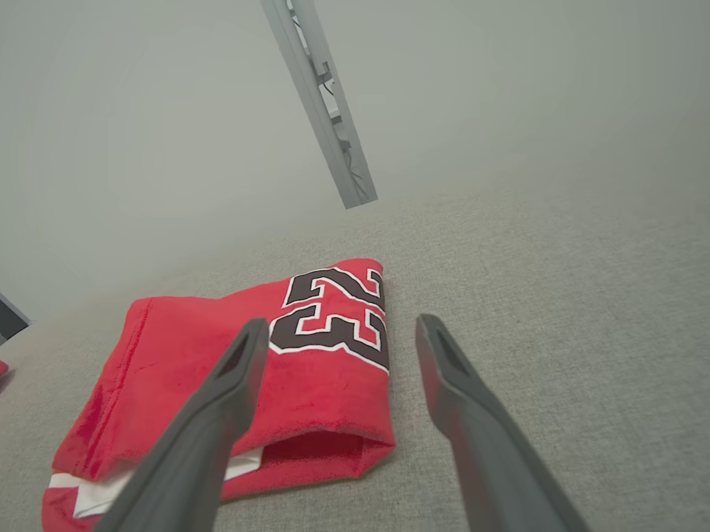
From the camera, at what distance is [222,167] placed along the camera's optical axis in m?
0.712

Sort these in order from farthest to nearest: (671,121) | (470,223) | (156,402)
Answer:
(671,121), (470,223), (156,402)

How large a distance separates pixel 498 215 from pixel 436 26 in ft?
1.424

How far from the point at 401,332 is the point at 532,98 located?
22.78 inches

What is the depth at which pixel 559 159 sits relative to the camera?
0.351 meters

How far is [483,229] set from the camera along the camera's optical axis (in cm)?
29.1

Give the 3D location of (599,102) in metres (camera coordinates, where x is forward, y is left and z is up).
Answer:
(0.628, -0.400, 0.268)

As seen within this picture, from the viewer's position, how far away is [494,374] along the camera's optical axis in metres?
0.182

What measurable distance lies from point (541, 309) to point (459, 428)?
0.156 metres

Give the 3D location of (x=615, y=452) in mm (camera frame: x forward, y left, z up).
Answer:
(139, -102, -73)

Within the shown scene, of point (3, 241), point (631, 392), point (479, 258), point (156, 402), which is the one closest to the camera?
point (631, 392)

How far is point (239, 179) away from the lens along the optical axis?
723 millimetres

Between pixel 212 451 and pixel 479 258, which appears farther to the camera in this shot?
pixel 479 258

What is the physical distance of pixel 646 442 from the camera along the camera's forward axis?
5.45 inches

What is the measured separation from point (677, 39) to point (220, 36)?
707mm

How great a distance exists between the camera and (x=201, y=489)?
0.059 m

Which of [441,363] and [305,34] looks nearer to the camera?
[441,363]

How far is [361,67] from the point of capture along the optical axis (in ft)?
2.050

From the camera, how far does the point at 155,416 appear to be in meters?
0.184

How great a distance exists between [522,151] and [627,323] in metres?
0.569

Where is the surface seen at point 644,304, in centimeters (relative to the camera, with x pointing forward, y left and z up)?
(18.8, -14.7, -1.9)

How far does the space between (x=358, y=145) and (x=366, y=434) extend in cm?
61.5

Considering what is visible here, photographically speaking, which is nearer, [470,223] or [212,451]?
[212,451]
